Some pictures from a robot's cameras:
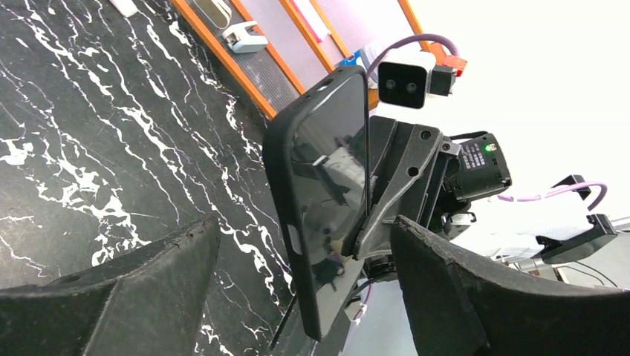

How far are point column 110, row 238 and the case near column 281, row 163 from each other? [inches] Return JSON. {"value_in": 10.0}
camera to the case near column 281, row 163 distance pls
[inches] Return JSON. {"value_in": 4.4}
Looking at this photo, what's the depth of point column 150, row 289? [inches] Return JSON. {"value_in": 3.3}
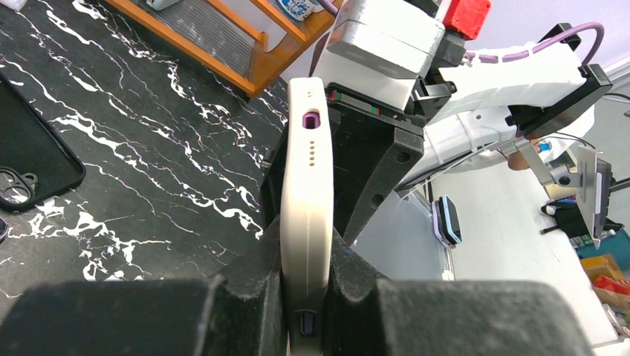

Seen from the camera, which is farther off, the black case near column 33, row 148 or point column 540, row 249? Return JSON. {"value": "point column 540, row 249"}
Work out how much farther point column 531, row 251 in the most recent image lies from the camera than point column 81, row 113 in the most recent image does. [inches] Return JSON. {"value_in": 73.3}
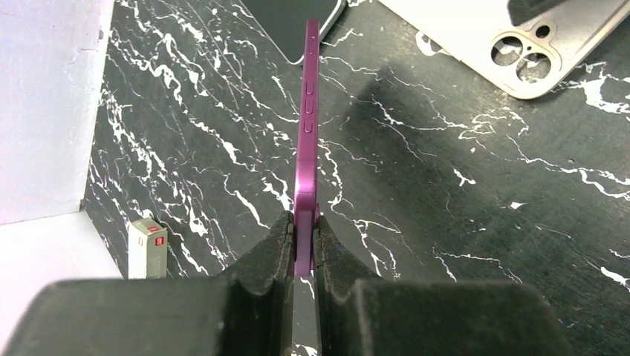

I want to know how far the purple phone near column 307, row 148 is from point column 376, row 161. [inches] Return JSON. {"value_in": 5.5}
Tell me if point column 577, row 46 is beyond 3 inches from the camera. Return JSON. {"value": true}
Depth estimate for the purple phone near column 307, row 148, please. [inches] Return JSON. {"value_in": 4.9}
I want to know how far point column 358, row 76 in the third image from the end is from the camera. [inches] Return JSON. {"value_in": 5.7}
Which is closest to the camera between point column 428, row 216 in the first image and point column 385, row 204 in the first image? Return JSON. {"value": "point column 385, row 204 in the first image"}
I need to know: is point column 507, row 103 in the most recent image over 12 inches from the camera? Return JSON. {"value": false}
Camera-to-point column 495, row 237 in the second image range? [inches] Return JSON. {"value_in": 94.6}
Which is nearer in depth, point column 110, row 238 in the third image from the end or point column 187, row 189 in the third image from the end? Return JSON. {"value": "point column 110, row 238 in the third image from the end"}
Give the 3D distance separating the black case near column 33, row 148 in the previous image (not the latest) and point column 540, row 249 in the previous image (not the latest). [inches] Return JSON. {"value_in": 106.9}
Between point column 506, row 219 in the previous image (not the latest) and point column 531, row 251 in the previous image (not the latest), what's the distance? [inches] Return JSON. {"value_in": 11.5}
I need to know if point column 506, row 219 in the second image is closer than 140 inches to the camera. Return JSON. {"value": true}
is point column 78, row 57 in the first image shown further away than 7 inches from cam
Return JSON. {"value": true}
